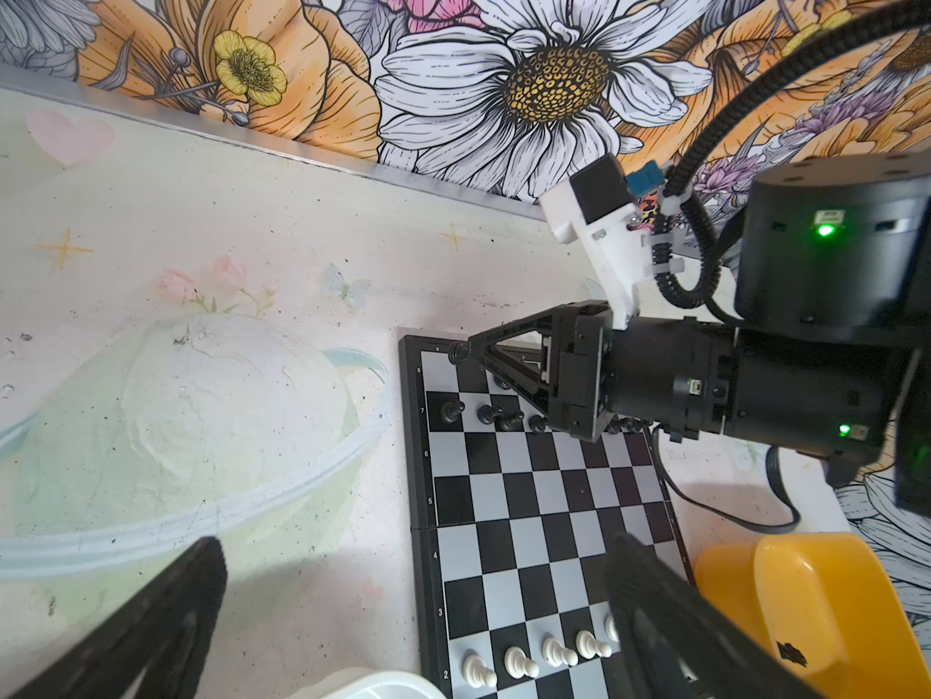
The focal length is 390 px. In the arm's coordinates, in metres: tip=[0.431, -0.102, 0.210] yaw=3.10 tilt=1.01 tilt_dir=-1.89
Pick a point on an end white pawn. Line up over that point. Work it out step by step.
End white pawn: at (480, 675)
Where the gripper would land: (291, 564)
Gap right in the image ~ 0.120 m
Gap up in the image ~ -0.060 m
Image right, in the arm's axes = (cos(yaw), sin(yaw)) = (cos(3.10), sin(3.10)) = (-0.999, 0.042)
Image up, in the arm's axes = (-sin(yaw), cos(yaw)) = (-0.042, -0.999)
Move = gap right * image right + gap up * image up = 0.120 * (-0.999, 0.042) + (-0.060) * (-0.042, -0.999) = (-0.117, 0.065) m
Target = tip + move = (0.431, -0.102) + (-0.117, 0.065) = (0.314, -0.037) m
Distance to move = sqrt((-0.117)**2 + 0.065**2) = 0.134 m
Lined up before the move (within 0.02 m)? 0.134 >= 0.02, so no
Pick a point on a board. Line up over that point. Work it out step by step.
Board: at (522, 498)
Where the gripper would land: (291, 564)
Gap right in the image ~ 0.176 m
Gap up in the image ~ 0.041 m
Image right, in the arm's axes = (cos(yaw), sin(yaw)) = (cos(3.10), sin(3.10)) = (-0.999, 0.042)
Image up, in the arm's axes = (-sin(yaw), cos(yaw)) = (-0.042, -0.999)
Move = gap right * image right + gap up * image up = 0.176 * (-0.999, 0.042) + 0.041 * (-0.042, -0.999) = (-0.178, -0.034) m
Target = tip + move = (0.431, -0.102) + (-0.178, -0.034) = (0.253, -0.136) m
Distance to move = sqrt((-0.178)**2 + (-0.034)**2) = 0.181 m
Lined up before the move (within 0.02 m)? 0.181 >= 0.02, so no
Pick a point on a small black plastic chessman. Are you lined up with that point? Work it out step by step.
Small black plastic chessman: at (452, 409)
Where the gripper would land: (291, 564)
Gap right in the image ~ 0.110 m
Gap up in the image ~ 0.103 m
Image right, in the arm's axes = (cos(yaw), sin(yaw)) = (cos(3.10), sin(3.10)) = (-0.999, 0.042)
Image up, in the arm's axes = (-sin(yaw), cos(yaw)) = (-0.042, -0.999)
Move = gap right * image right + gap up * image up = 0.110 * (-0.999, 0.042) + 0.103 * (-0.042, -0.999) = (-0.114, -0.098) m
Target = tip + move = (0.431, -0.102) + (-0.114, -0.098) = (0.317, -0.200) m
Distance to move = sqrt((-0.114)**2 + (-0.098)**2) = 0.150 m
Lined up (within 0.02 m)? 0.150 >= 0.02, so no
